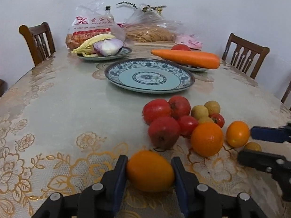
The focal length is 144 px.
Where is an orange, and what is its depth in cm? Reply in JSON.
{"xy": [150, 171], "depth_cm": 9.5}
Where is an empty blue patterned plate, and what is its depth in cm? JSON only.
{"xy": [150, 78], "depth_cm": 27.6}
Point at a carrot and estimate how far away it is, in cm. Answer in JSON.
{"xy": [186, 58], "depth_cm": 33.1}
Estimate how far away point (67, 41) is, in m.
0.49
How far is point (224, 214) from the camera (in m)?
0.06
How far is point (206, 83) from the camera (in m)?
0.31
